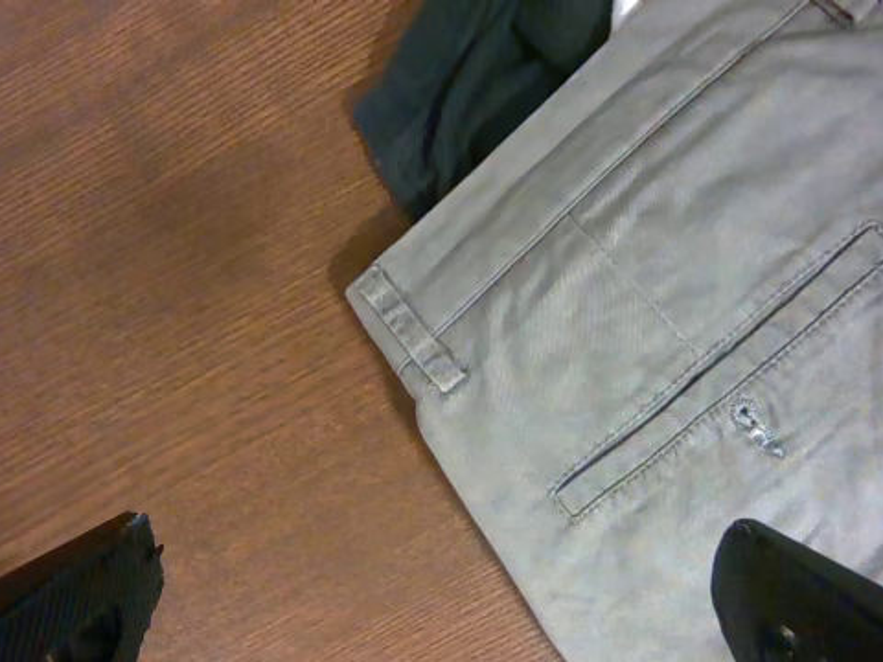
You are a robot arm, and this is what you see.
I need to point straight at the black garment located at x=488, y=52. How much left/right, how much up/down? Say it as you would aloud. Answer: Right: two centimetres; up: seven centimetres.
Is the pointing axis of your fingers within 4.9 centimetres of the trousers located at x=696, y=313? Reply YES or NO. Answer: NO.
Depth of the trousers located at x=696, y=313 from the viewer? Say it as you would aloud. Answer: Twenty centimetres.
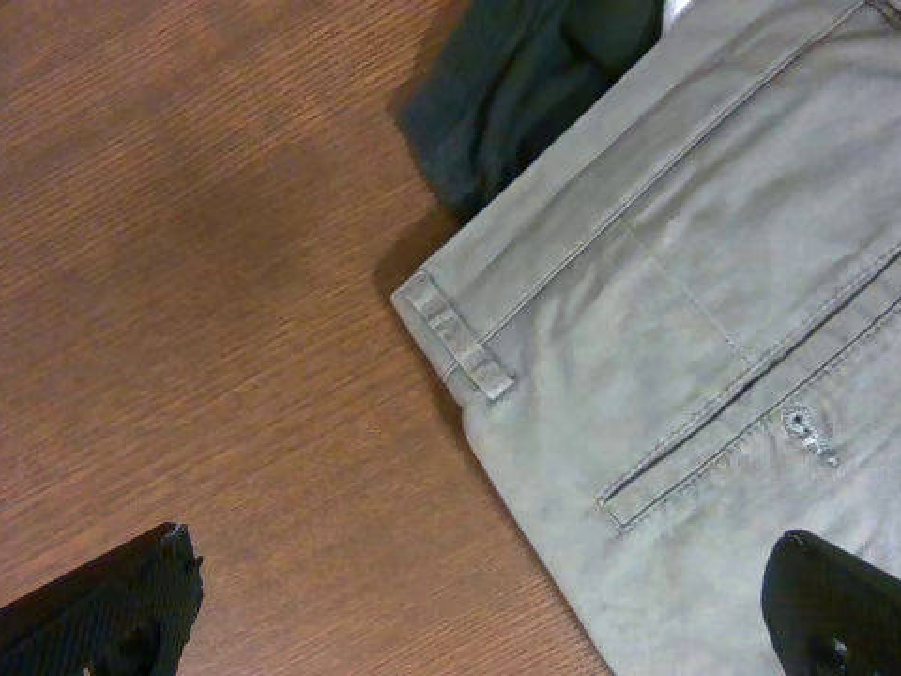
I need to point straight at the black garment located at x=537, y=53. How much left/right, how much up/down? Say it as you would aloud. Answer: Right: two centimetres; up: seven centimetres.
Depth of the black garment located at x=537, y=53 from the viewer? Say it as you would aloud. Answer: Twenty-two centimetres.
